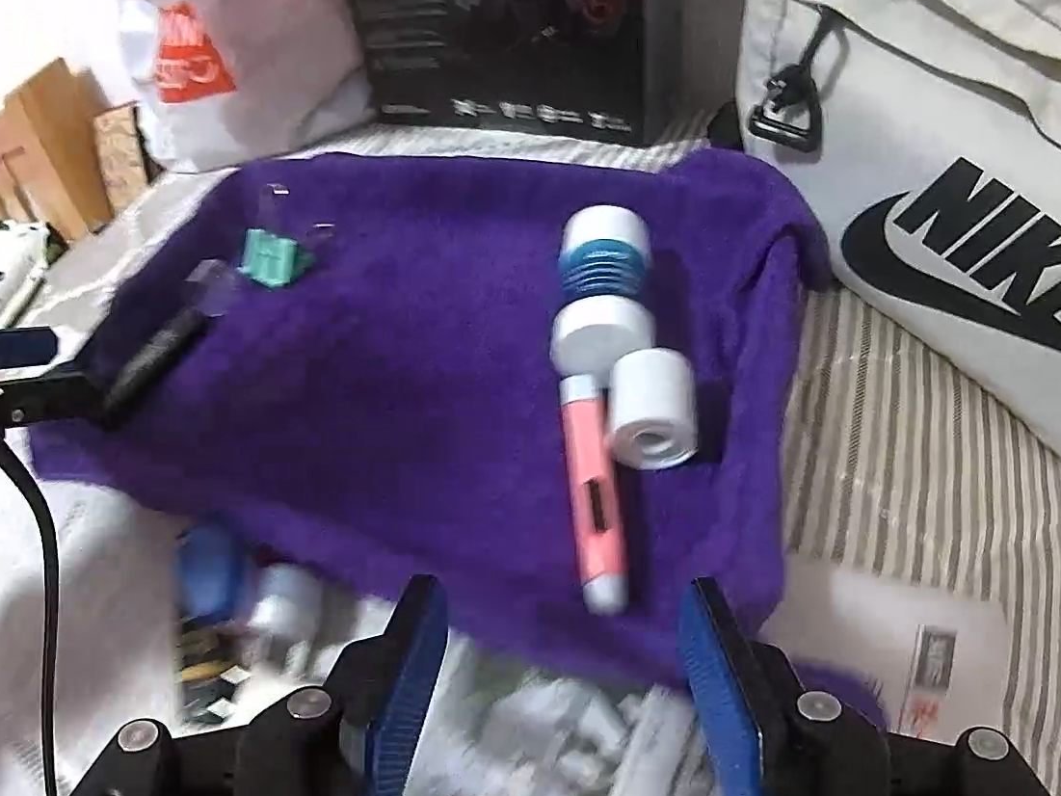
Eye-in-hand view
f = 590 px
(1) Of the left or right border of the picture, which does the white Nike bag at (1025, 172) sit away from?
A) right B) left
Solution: B) left
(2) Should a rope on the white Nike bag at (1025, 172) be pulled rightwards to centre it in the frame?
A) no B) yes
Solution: A) no
